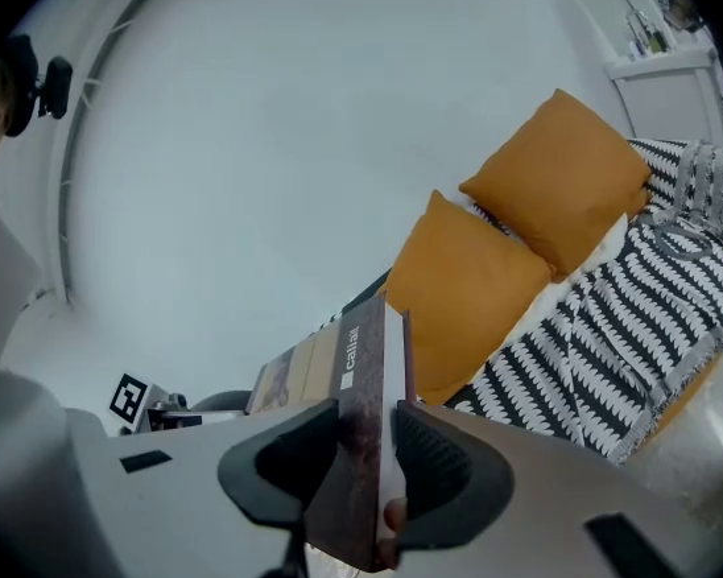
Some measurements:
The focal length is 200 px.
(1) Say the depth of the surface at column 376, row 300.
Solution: It's about 5.4 inches away.
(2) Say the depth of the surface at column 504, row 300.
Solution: It's about 16.0 inches away.
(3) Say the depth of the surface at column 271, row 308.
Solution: It's about 32.5 inches away.
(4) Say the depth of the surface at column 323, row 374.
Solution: It's about 5.0 inches away.
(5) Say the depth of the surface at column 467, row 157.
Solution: It's about 21.3 inches away.
